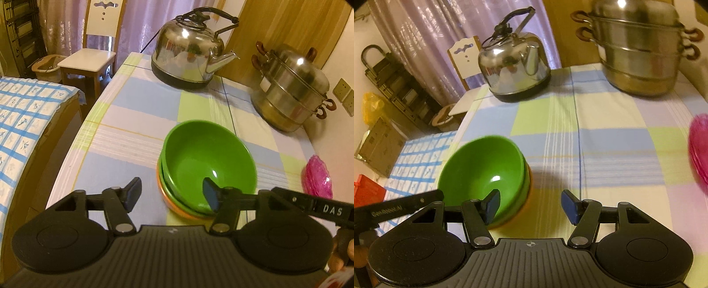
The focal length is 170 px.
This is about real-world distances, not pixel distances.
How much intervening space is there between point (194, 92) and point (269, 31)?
0.434 meters

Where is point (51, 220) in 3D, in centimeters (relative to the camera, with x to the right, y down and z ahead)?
(-5.5, 3.6, 5.3)

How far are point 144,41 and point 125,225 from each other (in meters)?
1.615

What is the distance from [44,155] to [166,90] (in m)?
0.673

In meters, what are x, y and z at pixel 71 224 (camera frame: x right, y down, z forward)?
(-0.044, 0.036, 0.054)

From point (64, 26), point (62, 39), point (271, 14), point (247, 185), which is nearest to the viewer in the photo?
point (247, 185)

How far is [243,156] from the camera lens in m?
0.247

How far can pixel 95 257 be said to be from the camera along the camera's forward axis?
4.1cm

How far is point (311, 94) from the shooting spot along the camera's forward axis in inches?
15.29

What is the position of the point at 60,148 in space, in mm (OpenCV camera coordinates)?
(-655, 46, 806)

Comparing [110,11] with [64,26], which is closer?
[110,11]

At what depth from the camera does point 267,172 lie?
1.333 ft

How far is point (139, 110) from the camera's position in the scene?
418 millimetres

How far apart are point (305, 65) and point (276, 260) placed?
58.5 centimetres

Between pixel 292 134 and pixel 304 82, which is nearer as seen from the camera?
pixel 304 82

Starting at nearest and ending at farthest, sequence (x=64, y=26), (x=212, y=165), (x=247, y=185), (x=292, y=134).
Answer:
(x=247, y=185), (x=212, y=165), (x=292, y=134), (x=64, y=26)

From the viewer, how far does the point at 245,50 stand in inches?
22.36

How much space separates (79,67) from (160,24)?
79.4 centimetres

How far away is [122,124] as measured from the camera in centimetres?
37.6

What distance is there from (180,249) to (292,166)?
0.573 metres

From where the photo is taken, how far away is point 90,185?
27.1 centimetres

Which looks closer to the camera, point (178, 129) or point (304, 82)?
point (178, 129)

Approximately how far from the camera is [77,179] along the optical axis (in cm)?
26.8
